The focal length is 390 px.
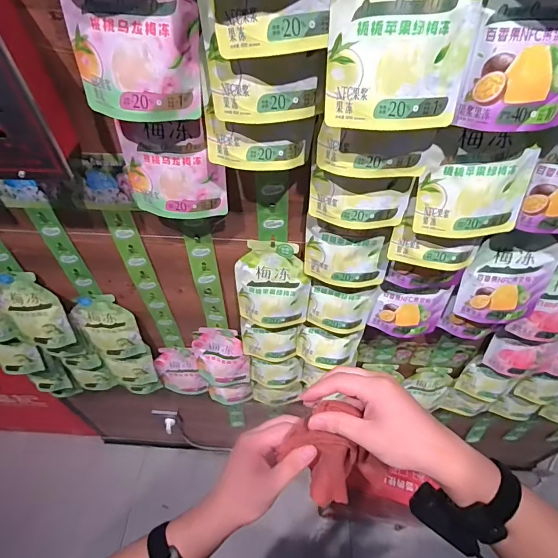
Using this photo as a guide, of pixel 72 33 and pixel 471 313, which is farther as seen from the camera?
pixel 471 313

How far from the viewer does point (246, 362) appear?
0.918 meters

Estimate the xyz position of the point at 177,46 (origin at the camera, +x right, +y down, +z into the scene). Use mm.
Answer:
(-99, -227, 371)

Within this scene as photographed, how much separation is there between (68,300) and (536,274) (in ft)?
2.774

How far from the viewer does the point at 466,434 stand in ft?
3.964

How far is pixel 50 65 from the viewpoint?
1.372 feet

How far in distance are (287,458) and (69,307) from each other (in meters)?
0.592

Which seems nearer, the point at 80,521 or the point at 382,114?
the point at 382,114

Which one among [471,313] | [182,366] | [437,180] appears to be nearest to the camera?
[437,180]

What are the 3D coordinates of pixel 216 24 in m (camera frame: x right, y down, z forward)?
(-0.056, -0.228, 0.340)

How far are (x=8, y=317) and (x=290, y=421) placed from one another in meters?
0.702

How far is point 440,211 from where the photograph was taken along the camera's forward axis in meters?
0.488

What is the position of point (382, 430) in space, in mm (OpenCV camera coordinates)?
(101, 146, 389)

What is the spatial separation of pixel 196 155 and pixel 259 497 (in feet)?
1.317

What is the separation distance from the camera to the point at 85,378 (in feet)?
3.633

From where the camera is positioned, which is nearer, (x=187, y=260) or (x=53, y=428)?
(x=187, y=260)

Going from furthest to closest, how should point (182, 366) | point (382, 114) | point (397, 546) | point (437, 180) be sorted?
1. point (397, 546)
2. point (182, 366)
3. point (437, 180)
4. point (382, 114)

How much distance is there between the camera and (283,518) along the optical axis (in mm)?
1414

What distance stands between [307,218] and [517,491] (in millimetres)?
393

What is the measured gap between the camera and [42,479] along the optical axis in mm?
1636

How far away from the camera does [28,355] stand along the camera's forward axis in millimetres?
947

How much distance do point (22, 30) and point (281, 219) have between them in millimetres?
369

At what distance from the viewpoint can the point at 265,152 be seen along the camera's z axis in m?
0.445
